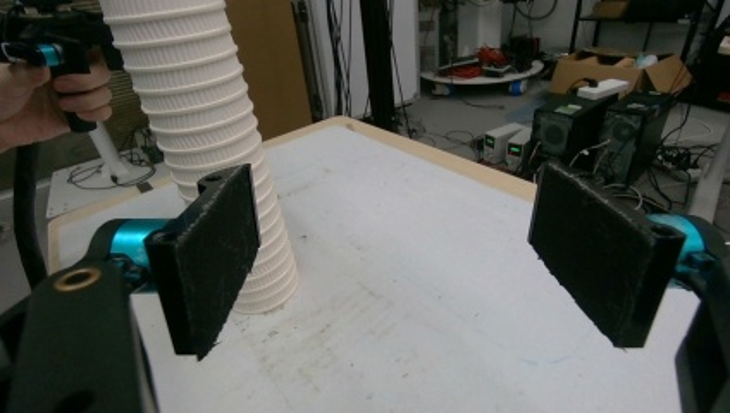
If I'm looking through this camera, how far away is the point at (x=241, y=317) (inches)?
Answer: 14.3 inches
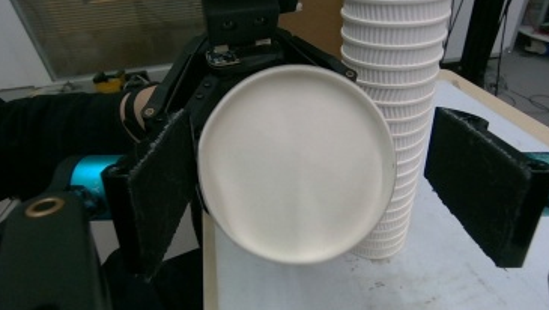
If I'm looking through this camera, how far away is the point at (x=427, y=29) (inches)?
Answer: 8.4 inches
